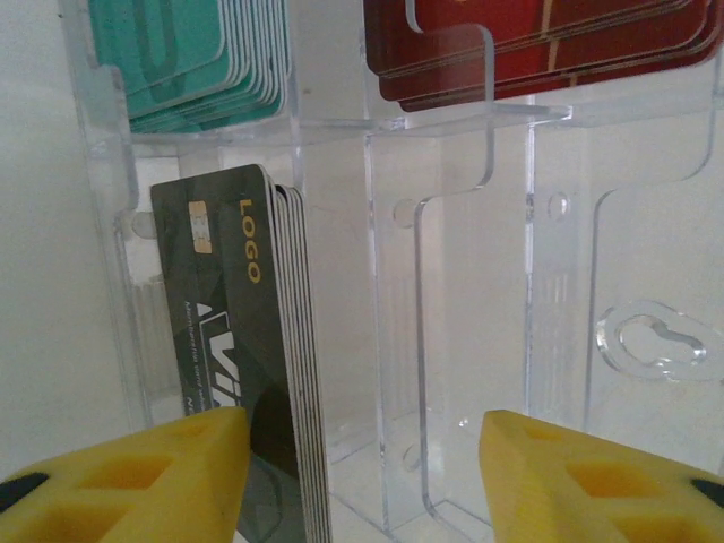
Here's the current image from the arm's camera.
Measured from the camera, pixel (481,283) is 18.5 cm away.
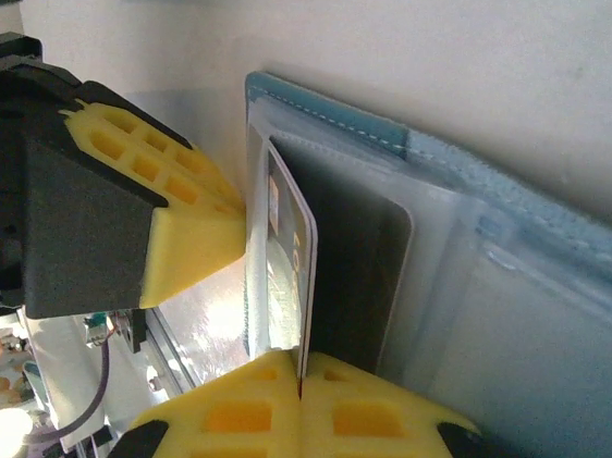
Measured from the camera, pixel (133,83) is 20.4 cm away.
